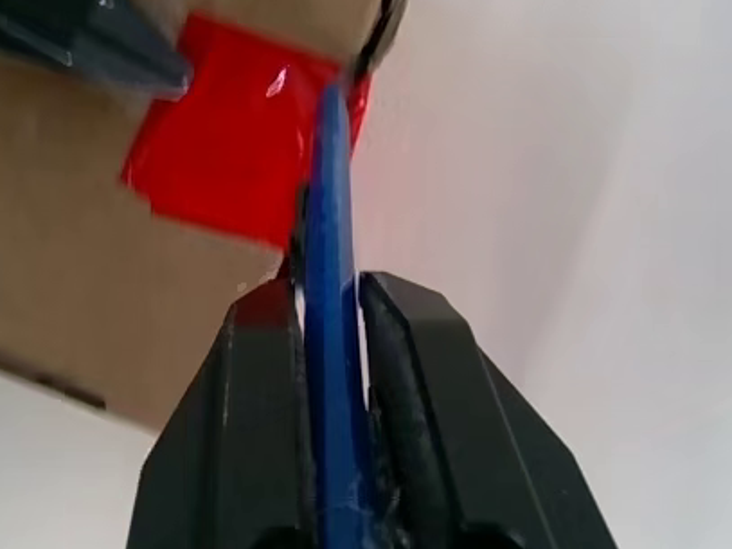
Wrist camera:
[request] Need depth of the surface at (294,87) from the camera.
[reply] 6.1 inches
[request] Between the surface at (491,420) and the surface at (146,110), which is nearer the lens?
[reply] The surface at (491,420)
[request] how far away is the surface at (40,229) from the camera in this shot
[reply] 6.0 inches
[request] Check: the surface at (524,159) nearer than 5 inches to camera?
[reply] No
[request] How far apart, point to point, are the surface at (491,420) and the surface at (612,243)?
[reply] 7.3 inches
